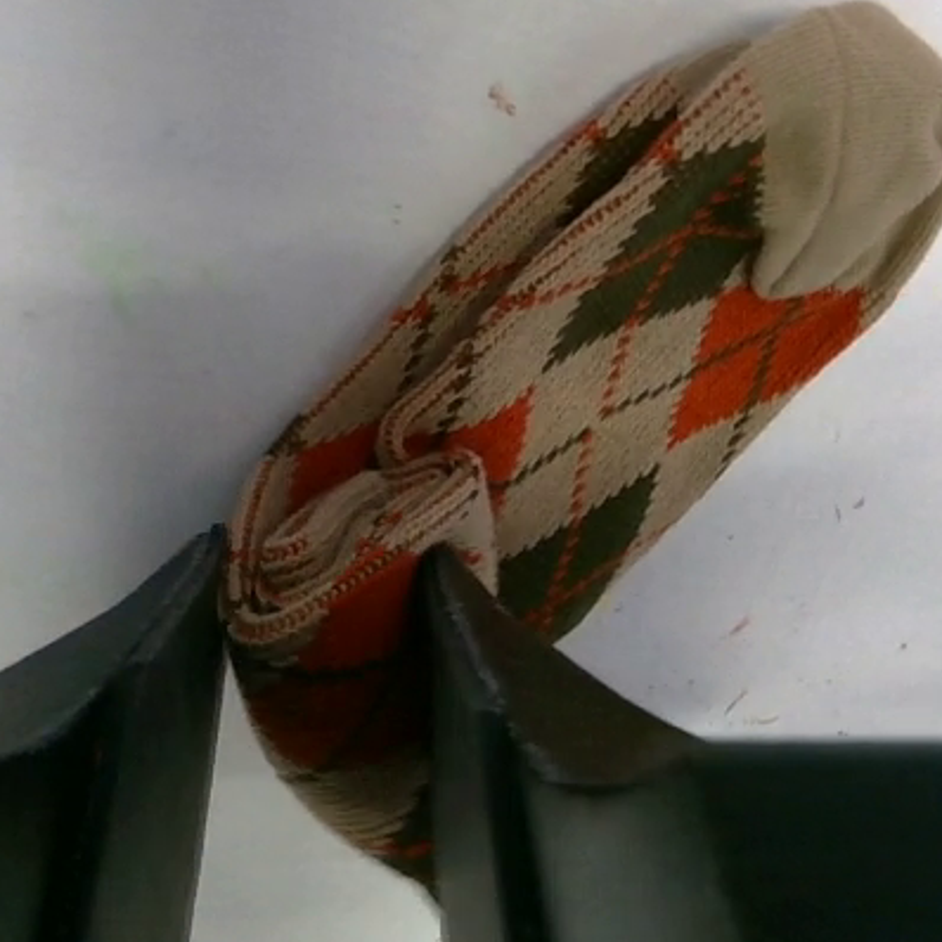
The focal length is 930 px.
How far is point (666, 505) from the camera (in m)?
0.180
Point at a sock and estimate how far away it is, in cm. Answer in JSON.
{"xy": [602, 349], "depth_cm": 15.7}
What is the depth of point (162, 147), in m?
0.127
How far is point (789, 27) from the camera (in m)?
0.138
